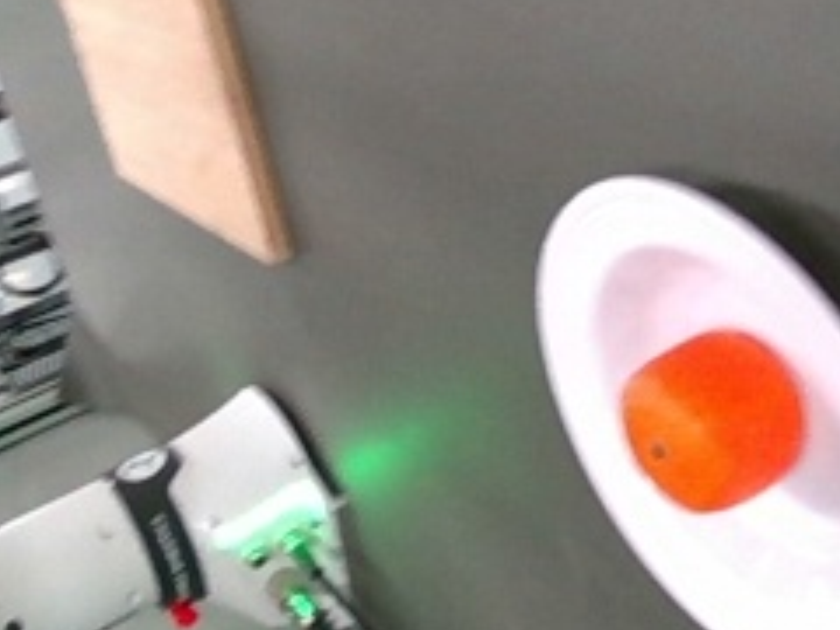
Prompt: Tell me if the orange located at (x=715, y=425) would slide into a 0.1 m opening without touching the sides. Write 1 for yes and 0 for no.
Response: 1

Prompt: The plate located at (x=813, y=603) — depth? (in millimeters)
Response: approx. 538 mm

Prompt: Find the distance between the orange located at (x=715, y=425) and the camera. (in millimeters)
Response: approx. 506 mm

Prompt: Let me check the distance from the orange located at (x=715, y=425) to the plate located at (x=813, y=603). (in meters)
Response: approx. 0.09 m

